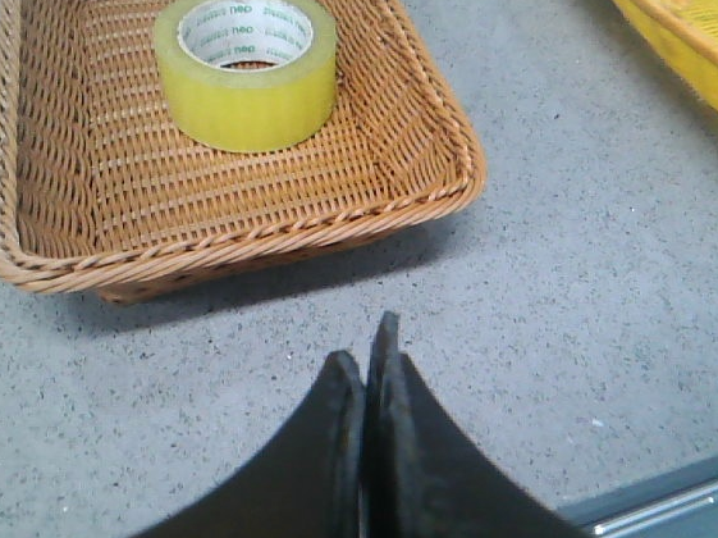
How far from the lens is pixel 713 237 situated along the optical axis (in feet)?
1.26

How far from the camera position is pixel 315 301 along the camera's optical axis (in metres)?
0.35

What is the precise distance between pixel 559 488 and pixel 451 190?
5.91 inches

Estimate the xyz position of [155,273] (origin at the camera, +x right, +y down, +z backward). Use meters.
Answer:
(-0.089, 0.002, -0.279)

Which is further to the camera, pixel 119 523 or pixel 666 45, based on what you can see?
pixel 666 45

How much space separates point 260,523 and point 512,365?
0.923ft

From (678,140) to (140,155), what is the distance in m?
0.36

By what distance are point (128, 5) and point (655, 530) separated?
19.11 inches

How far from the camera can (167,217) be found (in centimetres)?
36.3

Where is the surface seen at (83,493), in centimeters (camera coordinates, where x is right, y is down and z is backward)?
(-12.2, 9.9, -28.6)

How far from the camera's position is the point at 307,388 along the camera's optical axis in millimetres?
318

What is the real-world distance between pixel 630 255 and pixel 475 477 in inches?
13.22

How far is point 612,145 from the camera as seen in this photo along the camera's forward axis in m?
0.43

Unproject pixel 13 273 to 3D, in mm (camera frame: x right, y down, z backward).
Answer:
(-146, 2, -272)

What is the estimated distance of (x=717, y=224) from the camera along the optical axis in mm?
391

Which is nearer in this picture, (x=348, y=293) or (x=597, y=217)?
(x=348, y=293)

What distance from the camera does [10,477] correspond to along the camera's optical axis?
0.949 feet

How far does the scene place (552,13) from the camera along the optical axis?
1.716 feet

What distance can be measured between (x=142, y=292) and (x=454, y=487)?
0.29m

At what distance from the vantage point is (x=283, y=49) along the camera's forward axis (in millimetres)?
424

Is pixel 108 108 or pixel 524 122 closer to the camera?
pixel 108 108

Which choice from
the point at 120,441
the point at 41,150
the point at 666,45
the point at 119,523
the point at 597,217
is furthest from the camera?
the point at 666,45

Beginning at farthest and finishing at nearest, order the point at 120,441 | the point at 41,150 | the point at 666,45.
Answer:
the point at 666,45 → the point at 41,150 → the point at 120,441
